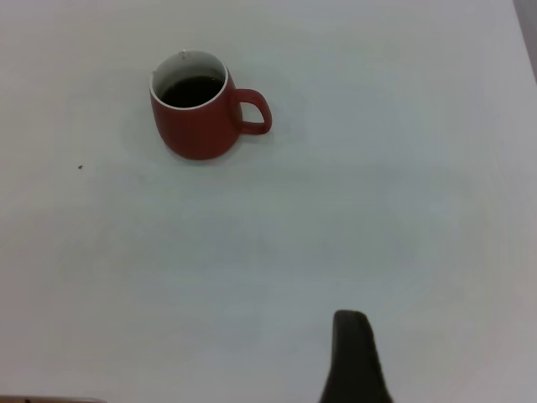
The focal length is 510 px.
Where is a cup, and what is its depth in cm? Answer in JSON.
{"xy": [197, 122], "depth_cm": 49.9}
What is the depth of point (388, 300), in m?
0.475
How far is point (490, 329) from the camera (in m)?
0.460
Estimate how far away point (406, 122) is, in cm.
57.1
